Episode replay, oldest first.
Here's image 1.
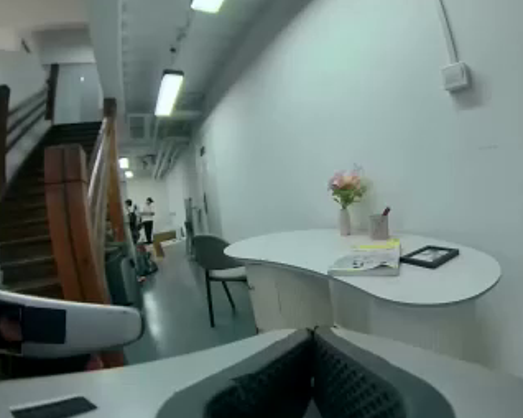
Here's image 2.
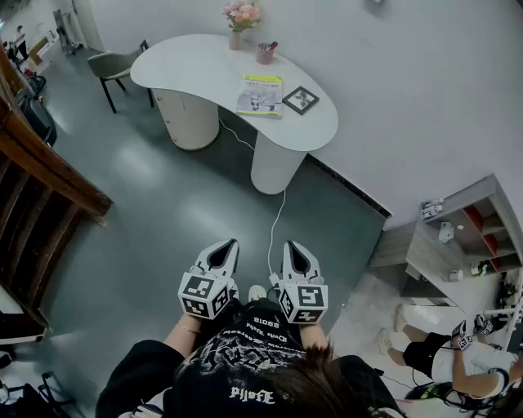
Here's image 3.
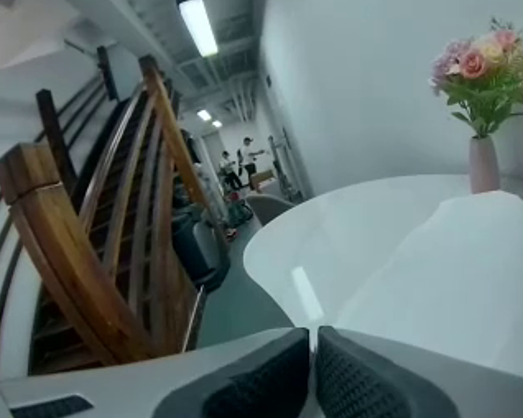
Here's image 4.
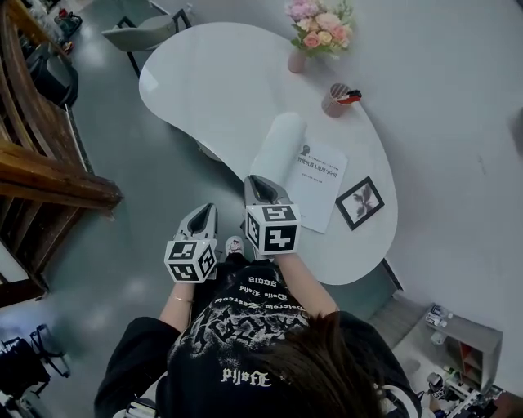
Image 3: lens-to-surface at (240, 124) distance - 13.9 ft.
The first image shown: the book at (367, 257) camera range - 2.3 ft.
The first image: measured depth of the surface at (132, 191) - 14.4 ft.
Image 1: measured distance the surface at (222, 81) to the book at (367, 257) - 9.6 ft.
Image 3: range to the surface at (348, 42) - 2.9 ft.
